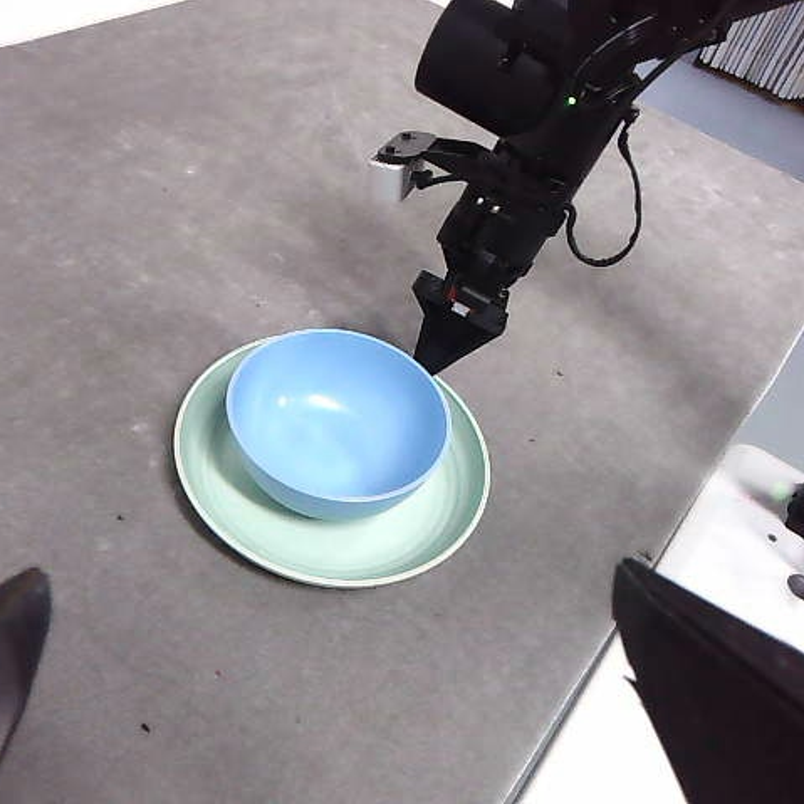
end effector to the plate seen at column 455, row 501 axial - 332 mm.
the plate seen at column 455, row 501 left-right relation to gripper - Right.
gripper advance needed to reach the bowl seen at column 333, row 420 - 378 mm.
side offset from the jaws to the bowl seen at column 333, row 420 - 2 mm to the left.
